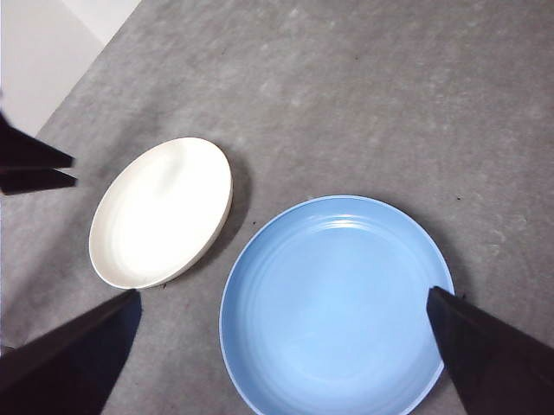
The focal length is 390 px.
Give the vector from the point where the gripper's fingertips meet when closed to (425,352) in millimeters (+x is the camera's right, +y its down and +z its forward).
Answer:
(102, 77, 163)

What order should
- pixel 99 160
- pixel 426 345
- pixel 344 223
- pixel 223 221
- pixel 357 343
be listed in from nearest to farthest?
pixel 426 345 → pixel 357 343 → pixel 344 223 → pixel 223 221 → pixel 99 160

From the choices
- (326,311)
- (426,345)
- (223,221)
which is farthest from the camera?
(223,221)

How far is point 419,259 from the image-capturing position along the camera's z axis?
1.039 ft

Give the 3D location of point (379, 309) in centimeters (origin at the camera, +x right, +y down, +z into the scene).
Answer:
(7.8, 8.5, 32.1)

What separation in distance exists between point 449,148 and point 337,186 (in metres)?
0.111

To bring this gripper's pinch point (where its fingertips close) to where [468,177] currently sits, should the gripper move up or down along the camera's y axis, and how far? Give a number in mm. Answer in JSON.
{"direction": "up", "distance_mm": 55}

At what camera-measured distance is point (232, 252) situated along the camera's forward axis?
0.413 m

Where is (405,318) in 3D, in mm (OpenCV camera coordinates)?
(96, 89, 309)

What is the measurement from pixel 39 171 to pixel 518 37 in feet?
1.600

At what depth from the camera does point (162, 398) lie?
36.7 cm

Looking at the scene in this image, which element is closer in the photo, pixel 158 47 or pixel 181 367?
pixel 181 367

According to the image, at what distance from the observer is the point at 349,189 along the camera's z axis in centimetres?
39.1

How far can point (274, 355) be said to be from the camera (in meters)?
0.335

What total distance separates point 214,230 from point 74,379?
12.42 inches

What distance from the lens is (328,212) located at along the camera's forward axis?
1.207 ft

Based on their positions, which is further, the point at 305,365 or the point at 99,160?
the point at 99,160

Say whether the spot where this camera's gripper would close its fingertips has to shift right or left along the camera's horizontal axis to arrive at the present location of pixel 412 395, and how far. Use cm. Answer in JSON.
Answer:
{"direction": "right", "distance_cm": 8.7}

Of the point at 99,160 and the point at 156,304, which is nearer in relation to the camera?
the point at 156,304

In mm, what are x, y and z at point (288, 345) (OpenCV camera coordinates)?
(4, 119, 335)

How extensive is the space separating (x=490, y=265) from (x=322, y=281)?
0.444ft

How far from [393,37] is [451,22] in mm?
64

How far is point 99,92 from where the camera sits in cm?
70.3

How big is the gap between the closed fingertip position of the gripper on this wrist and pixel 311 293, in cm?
23.2

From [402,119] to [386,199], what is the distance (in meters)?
0.093

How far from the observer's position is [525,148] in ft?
1.106

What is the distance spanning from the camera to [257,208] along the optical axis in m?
0.427
